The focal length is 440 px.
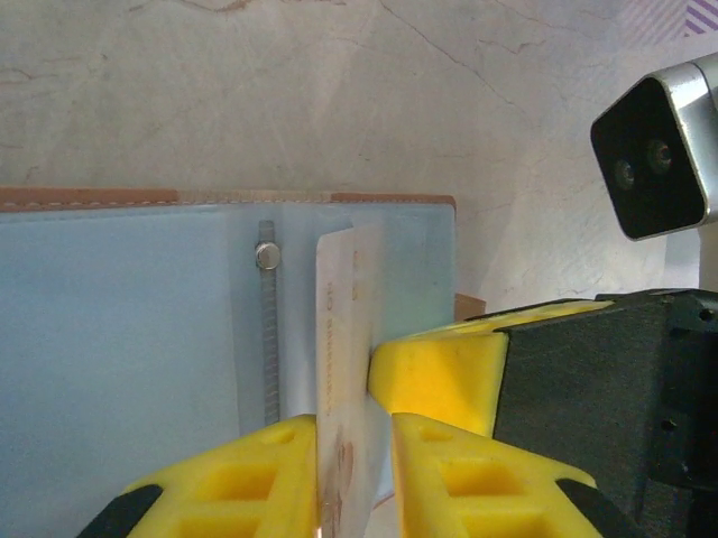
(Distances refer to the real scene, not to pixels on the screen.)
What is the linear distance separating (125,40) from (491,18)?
141mm

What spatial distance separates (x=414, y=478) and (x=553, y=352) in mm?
46

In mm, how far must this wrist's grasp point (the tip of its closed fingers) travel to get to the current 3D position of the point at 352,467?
24

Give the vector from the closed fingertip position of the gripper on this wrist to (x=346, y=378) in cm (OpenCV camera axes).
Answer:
(-0.2, -1.0, 1.2)

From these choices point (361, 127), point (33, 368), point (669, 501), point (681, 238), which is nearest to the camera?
point (33, 368)

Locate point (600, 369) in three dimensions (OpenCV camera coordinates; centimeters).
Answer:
(5.3, 2.1, 9.4)

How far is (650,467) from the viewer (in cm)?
9.6

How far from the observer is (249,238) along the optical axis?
3.83 inches

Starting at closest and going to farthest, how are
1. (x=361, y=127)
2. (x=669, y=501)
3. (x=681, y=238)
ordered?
1. (x=669, y=501)
2. (x=361, y=127)
3. (x=681, y=238)

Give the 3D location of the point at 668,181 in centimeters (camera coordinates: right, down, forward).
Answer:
(8.7, -2.5, 12.0)

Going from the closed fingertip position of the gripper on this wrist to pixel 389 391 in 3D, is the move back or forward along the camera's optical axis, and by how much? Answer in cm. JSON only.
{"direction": "forward", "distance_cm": 2.1}

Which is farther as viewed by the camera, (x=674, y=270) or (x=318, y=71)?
(x=674, y=270)

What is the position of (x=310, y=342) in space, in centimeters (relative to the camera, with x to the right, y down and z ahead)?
(-1.1, 1.8, 11.2)

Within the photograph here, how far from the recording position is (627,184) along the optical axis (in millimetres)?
135

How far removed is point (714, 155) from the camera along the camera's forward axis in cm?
10.9

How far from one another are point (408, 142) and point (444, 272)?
48 millimetres

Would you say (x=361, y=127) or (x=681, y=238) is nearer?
(x=361, y=127)

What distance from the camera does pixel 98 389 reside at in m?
0.078

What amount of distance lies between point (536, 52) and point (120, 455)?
0.717 ft

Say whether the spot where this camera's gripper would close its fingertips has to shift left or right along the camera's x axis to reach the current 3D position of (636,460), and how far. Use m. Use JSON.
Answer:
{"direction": "right", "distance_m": 0.060}

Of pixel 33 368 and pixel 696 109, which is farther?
pixel 696 109

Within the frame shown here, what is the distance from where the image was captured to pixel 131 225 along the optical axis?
0.077m

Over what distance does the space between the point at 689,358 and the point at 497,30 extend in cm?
13.9

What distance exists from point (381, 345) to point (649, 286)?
0.384 m

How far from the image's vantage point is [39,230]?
6.8 cm

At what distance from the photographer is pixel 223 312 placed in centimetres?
9.3

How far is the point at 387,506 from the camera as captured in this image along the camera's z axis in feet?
0.514
